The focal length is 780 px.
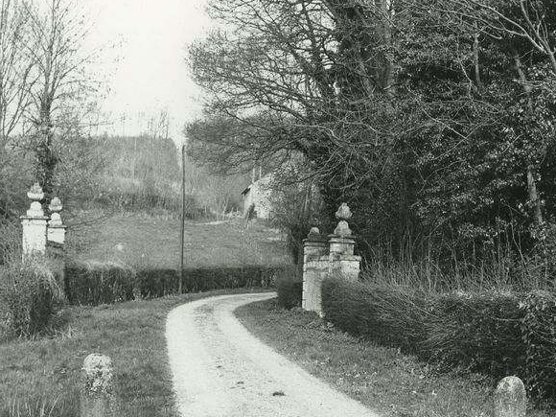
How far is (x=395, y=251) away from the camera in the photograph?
21971 millimetres

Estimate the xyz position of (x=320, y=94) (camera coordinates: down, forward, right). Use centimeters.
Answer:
(-353, 2410, 132)

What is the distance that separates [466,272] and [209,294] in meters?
20.7

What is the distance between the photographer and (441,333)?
12693mm

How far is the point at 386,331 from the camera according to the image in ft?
50.6

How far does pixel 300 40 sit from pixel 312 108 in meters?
2.13

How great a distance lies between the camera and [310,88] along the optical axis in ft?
79.6

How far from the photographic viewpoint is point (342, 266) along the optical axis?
21.3m

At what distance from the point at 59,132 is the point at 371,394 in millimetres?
23371

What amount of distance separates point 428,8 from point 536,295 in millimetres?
7896

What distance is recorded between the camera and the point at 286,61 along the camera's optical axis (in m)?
23.8

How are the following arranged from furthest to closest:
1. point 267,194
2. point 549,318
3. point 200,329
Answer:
point 267,194 > point 200,329 > point 549,318

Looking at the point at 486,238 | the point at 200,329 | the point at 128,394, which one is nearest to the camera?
the point at 128,394

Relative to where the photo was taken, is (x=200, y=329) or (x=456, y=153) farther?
(x=200, y=329)

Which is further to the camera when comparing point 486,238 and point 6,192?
point 6,192

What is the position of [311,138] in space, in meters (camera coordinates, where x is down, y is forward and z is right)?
(-2.08, 23.23, 0.99)

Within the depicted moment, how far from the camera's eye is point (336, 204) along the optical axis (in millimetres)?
25404

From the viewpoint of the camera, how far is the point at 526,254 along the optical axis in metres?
15.8

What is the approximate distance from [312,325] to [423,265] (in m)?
3.82

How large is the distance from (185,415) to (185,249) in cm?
4085

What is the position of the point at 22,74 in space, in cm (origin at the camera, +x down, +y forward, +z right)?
(-529, 3152, -999)

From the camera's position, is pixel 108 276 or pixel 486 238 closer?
pixel 486 238

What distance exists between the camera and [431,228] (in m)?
18.1
